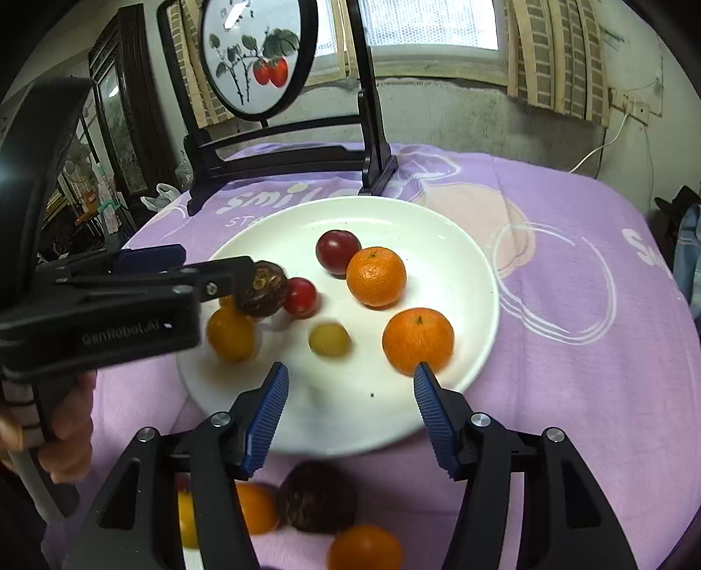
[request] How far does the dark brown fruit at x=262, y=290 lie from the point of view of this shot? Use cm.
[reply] About 17.3 centimetres from the camera.
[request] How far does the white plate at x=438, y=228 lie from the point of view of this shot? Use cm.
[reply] About 23.1 centimetres from the camera.
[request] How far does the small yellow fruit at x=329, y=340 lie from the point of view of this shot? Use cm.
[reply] About 17.1 centimetres from the camera.
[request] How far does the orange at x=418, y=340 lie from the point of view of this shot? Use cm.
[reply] About 14.7 centimetres from the camera.
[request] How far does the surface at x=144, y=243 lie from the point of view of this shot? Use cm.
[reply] About 36.8 centimetres from the camera.
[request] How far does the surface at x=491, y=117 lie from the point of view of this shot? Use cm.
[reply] About 64.9 centimetres from the camera.
